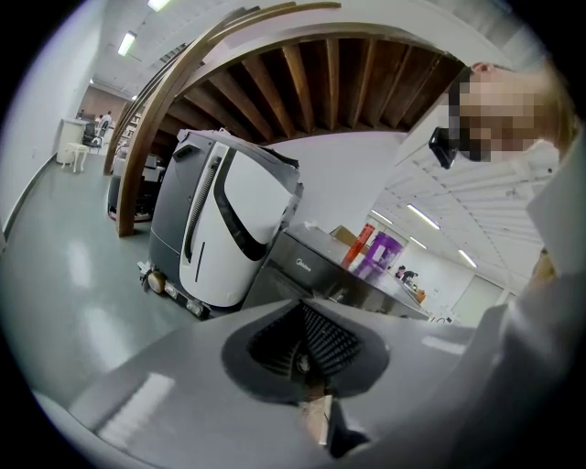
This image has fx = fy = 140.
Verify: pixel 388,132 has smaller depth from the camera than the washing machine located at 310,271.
no

